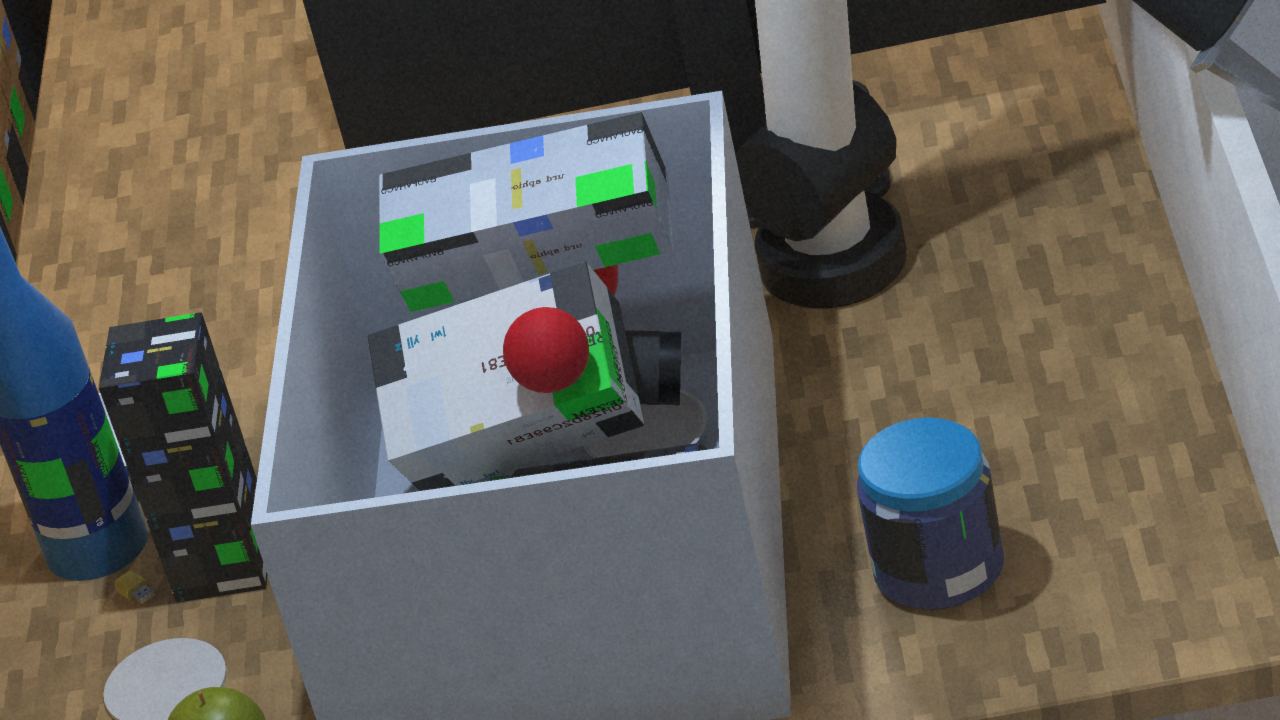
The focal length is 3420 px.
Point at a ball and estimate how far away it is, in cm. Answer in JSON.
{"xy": [546, 350], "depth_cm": 222.3}
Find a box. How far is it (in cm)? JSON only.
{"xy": [524, 211], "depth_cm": 230.5}
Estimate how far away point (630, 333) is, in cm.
238.0
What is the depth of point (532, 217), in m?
2.299
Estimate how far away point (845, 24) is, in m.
2.411
